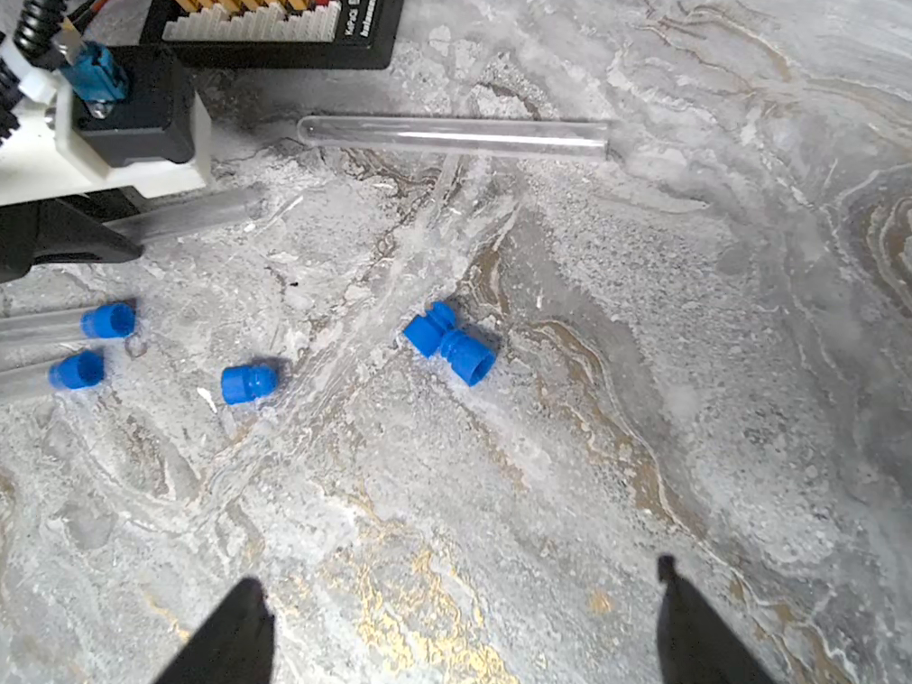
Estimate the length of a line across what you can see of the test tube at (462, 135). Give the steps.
Real span: about 14.9 cm
Opposite edges: (297, 129), (607, 141)
Apparent span = sqrt((607 - 297)^2 + (141 - 129)^2) = 310 px
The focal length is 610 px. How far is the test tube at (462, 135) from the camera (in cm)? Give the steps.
Distance = focal length * real span / apparent span = 610 * 14.9 / 310 = 29.3 cm
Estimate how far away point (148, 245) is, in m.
0.32
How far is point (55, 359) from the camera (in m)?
0.31
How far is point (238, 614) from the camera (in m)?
0.08
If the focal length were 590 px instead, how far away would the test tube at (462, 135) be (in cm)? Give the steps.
Distance = focal length * real span / apparent span = 590 * 14.9 / 310 = 28.4 cm
